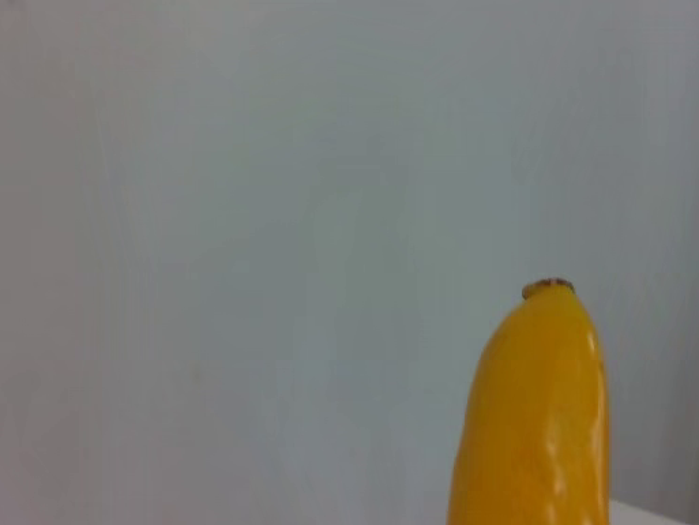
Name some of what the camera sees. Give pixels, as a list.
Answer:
- banana (534, 442)

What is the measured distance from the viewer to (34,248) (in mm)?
310

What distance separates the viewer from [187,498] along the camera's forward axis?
15.64 inches

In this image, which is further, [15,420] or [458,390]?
[458,390]

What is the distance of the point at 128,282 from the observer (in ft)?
1.134

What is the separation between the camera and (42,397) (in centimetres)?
32.6

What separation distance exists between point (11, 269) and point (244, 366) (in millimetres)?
136

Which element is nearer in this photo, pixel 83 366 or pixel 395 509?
pixel 83 366

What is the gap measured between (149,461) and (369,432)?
0.165m

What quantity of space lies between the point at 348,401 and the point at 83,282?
0.649 ft

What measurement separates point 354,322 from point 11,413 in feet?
0.668

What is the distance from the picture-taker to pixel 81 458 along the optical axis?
34.6 centimetres

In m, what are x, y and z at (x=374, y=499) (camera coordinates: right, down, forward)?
(0.015, 0.148, 0.522)

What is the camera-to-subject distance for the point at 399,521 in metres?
0.549

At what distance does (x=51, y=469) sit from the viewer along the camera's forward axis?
13.22 inches

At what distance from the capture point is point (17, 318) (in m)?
0.311

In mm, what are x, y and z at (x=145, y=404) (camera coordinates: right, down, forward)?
(-90, 63, 366)
